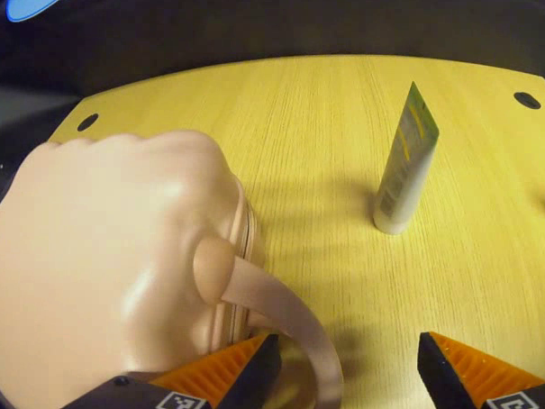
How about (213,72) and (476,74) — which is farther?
(213,72)

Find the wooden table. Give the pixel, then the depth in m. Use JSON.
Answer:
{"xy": [495, 276], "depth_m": 0.201}

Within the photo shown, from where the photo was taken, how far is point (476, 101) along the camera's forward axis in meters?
0.339

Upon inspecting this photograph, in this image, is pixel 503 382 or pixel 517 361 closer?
pixel 503 382

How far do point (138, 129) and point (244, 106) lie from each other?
19.9 cm

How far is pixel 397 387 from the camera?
170mm

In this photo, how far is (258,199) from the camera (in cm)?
30.8

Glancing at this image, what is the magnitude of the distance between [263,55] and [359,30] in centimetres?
18.3

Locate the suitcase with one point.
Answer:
(108, 267)

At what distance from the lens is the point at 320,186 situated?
0.991 feet

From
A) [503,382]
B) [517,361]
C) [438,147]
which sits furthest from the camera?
[438,147]

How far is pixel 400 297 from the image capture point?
216 millimetres

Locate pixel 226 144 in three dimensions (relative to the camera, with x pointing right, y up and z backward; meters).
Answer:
(-0.064, 0.089, -0.374)

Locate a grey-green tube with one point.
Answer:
(405, 163)

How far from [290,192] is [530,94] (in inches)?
19.23

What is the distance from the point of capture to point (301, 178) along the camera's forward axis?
313 mm

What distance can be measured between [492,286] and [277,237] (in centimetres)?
21.3

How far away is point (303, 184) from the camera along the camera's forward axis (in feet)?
1.011

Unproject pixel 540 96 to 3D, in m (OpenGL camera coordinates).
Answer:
(0.478, 0.243, -0.324)

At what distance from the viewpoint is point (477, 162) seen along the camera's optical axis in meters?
0.278
